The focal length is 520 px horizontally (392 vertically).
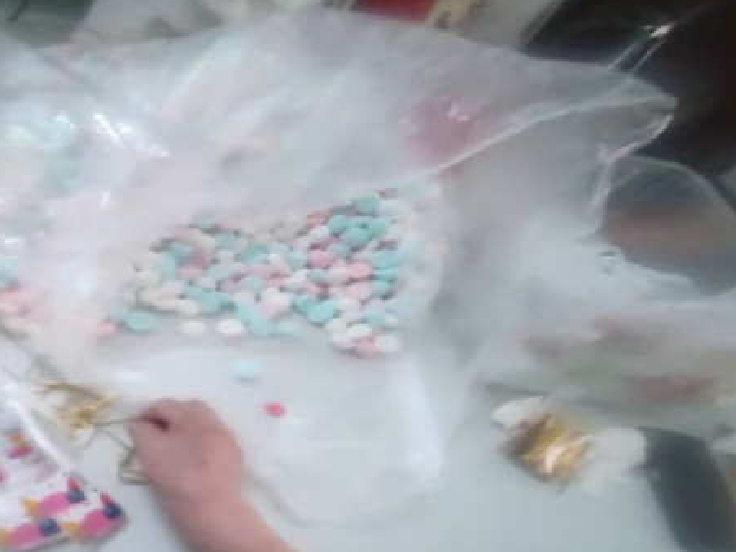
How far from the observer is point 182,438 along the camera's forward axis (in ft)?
1.14

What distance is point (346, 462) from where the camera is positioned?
47.1 cm

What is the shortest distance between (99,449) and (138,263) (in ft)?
0.82

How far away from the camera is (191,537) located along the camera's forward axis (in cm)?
31.8

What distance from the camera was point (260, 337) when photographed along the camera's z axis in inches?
22.01

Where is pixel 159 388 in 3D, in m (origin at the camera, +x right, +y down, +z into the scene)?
(-0.165, 0.125, 0.447)

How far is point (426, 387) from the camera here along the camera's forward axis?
24.13 inches

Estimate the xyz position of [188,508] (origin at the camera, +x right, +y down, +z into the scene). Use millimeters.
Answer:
(-100, 204, 321)

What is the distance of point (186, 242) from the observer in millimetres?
562

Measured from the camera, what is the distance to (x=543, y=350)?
662 mm

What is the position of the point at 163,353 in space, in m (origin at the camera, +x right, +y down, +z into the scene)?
(-0.170, 0.086, 0.477)

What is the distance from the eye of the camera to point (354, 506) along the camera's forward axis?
44.7 centimetres

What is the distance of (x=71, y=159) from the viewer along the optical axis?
1.568ft
